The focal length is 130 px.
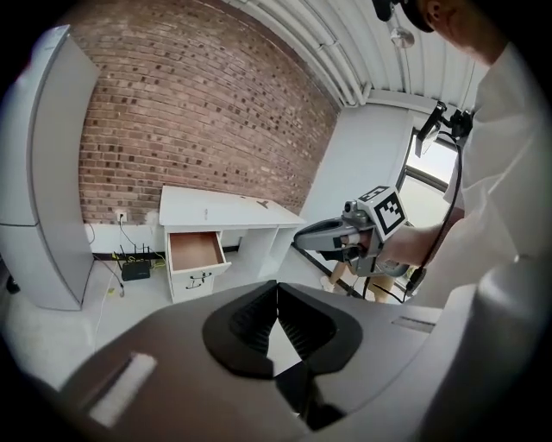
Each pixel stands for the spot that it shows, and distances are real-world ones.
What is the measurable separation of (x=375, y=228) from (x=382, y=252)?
3.05 inches

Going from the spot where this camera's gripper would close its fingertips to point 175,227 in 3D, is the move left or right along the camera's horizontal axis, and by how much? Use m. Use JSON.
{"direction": "left", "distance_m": 0.493}

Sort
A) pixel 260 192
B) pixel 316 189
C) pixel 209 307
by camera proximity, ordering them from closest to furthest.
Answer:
pixel 209 307, pixel 260 192, pixel 316 189

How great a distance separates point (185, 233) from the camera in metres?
0.743

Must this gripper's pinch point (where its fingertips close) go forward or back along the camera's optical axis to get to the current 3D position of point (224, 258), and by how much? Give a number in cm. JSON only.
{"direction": "forward", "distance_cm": 60.7}

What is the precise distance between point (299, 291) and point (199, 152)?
4.082 feet

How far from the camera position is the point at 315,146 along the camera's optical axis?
1759mm

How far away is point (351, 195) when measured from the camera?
1.735 meters

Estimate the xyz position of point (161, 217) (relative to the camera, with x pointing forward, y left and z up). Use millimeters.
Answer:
(505, 541, 11)

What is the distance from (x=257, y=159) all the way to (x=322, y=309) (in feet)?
4.763

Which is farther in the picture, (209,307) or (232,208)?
(232,208)

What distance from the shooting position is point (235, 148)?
1.117 meters

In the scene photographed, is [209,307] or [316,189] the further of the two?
[316,189]

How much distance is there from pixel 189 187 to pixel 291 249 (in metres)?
1.860

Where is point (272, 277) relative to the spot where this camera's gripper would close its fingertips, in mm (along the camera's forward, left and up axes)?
(1383, 37, -650)

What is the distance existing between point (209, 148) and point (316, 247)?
1.195m

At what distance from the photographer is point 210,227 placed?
0.666 metres

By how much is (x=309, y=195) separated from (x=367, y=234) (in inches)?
84.05

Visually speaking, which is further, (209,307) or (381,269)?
(381,269)

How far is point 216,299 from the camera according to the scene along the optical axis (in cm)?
7.4

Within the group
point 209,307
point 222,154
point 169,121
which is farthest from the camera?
point 222,154

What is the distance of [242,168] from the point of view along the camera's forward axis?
126.8cm

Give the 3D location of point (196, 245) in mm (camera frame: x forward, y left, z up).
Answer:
(746, 503, -167)

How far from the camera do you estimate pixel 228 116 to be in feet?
3.029

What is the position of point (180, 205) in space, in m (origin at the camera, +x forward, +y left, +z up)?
(0.685, 0.573, 0.087)

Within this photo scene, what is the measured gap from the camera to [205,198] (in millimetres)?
927

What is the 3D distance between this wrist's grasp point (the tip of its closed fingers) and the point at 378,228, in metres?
0.162
